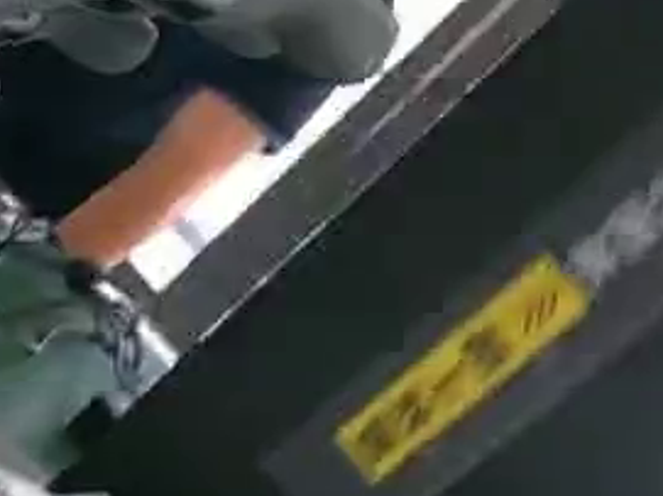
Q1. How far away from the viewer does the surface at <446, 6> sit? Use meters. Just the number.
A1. 3.578

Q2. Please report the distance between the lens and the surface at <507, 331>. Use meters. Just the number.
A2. 0.390

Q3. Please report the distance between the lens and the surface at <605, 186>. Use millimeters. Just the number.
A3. 386

